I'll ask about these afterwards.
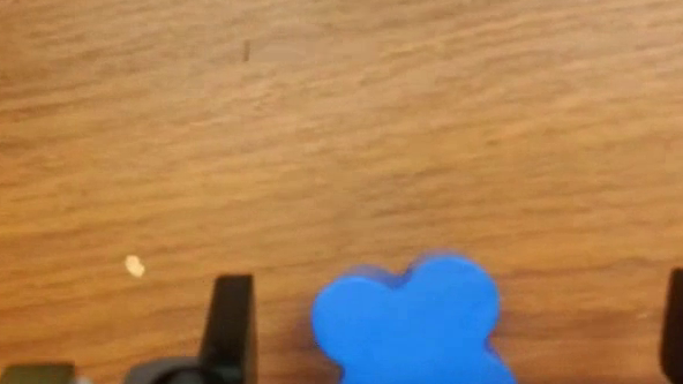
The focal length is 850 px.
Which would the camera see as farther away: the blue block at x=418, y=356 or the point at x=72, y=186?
The point at x=72, y=186
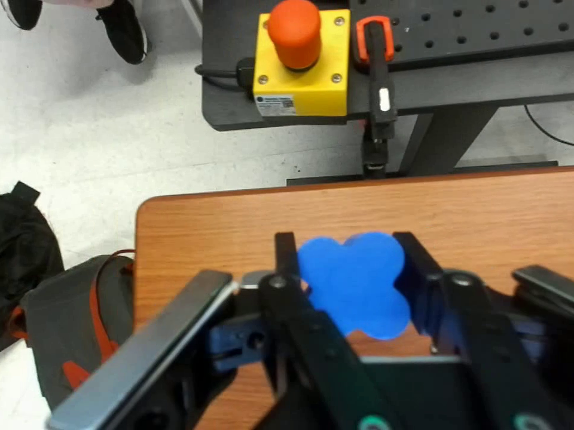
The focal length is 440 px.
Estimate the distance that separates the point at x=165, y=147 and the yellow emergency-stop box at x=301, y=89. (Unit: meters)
0.902 m
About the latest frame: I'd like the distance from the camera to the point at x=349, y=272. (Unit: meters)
0.154 m
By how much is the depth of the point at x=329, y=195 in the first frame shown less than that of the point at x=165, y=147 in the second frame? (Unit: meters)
0.957 m
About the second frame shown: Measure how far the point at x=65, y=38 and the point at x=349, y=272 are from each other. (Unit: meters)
1.407 m
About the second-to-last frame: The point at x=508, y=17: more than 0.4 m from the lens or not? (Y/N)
N
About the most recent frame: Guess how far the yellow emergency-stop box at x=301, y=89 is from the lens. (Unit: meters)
0.334 m
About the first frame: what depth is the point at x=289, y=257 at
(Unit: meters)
0.210 m
